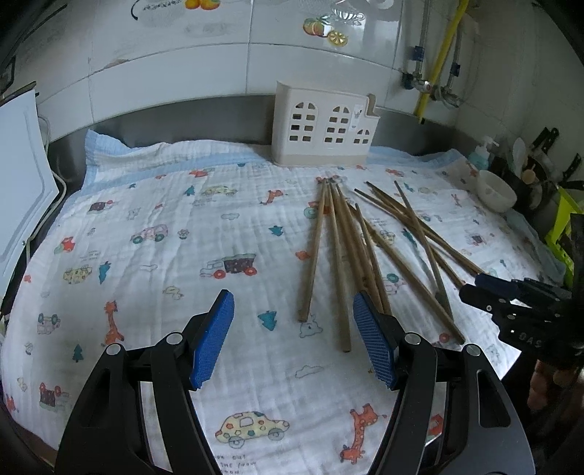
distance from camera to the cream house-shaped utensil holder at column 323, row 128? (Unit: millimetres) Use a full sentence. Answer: From the lens, the cream house-shaped utensil holder at column 323, row 128 is about 339 millimetres away.
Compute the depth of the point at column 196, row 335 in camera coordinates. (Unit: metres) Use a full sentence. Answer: The camera is separated from the point at column 196, row 335 by 0.076 metres.
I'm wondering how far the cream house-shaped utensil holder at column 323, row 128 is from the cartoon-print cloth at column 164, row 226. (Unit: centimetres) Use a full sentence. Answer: The distance of the cartoon-print cloth at column 164, row 226 from the cream house-shaped utensil holder at column 323, row 128 is about 28.2 centimetres.
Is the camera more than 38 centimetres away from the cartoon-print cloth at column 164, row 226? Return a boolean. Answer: false
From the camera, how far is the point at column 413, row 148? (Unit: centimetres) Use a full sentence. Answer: The estimated depth of the point at column 413, row 148 from the camera is 53.7 centimetres.
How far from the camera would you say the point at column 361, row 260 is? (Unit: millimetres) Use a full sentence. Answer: Measured from the camera, the point at column 361, row 260 is 232 millimetres away.
